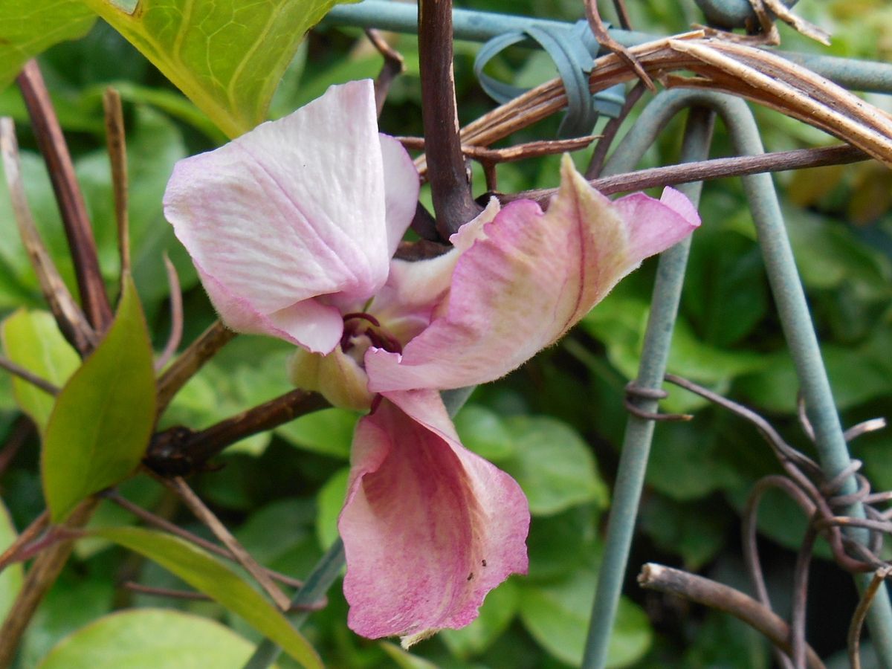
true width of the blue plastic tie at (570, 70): 1.6 cm
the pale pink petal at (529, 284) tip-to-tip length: 3.7 cm
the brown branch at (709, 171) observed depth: 14.6 cm
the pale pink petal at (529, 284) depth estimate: 12.5 cm
